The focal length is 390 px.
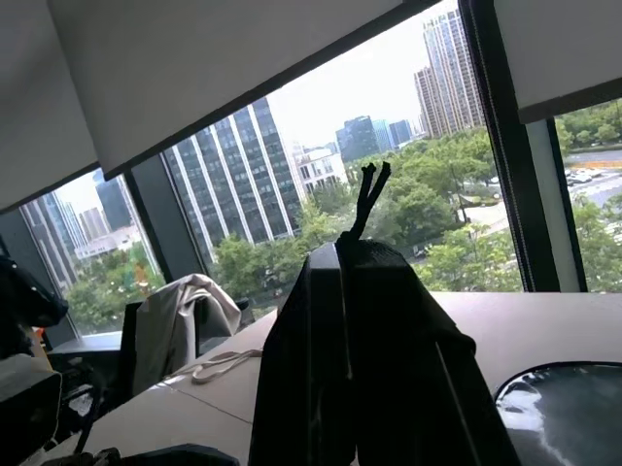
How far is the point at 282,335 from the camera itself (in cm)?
6.5

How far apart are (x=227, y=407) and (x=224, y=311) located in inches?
20.51

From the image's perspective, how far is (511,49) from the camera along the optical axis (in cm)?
56.9

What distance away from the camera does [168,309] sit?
3.216ft

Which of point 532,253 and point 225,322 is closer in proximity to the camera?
point 532,253

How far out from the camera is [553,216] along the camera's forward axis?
676 millimetres

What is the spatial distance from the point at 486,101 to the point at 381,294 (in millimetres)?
701

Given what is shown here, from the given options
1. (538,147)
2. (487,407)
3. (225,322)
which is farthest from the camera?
(225,322)

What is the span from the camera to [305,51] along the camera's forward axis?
745mm

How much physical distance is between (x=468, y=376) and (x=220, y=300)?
1075mm

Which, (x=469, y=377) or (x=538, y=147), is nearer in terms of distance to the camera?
(x=469, y=377)

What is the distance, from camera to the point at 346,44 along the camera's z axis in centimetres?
69.9

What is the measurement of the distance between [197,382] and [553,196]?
28.73 inches

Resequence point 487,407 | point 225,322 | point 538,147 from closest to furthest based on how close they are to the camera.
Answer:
1. point 487,407
2. point 538,147
3. point 225,322

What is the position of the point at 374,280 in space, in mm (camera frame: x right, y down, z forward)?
(12, 8, 69)

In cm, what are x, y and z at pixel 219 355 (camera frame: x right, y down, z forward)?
(-17.6, 24.6, 76.9)

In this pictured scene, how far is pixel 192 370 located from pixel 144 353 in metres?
0.34

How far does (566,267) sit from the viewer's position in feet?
2.25

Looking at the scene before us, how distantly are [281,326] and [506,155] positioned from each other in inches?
27.42

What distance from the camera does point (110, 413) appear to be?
27.39 inches

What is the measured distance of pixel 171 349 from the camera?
0.97 meters

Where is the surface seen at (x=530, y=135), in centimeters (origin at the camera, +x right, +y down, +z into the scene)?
(37.8, -16.6, 64.5)
